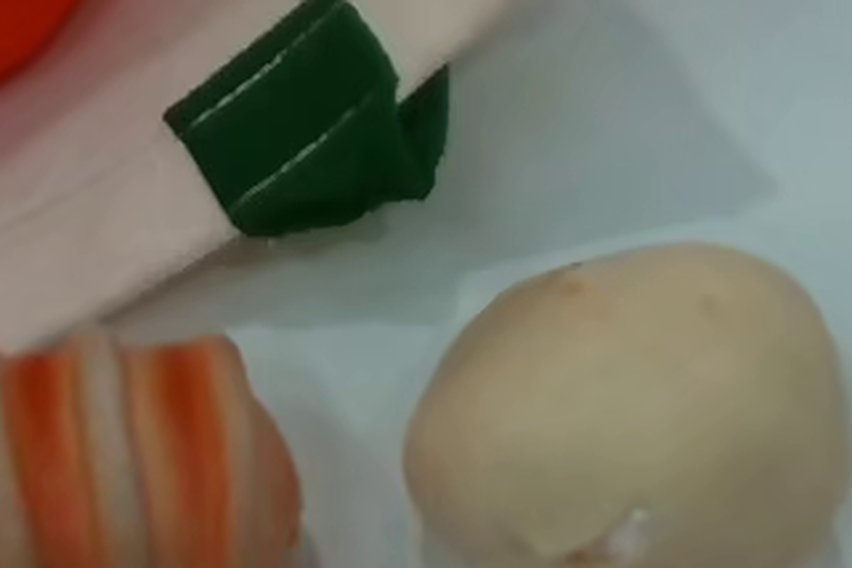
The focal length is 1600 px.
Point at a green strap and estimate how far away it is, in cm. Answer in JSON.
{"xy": [301, 134], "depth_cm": 26.2}
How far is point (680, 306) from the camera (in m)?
0.215
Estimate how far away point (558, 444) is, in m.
0.212
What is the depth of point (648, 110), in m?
0.306
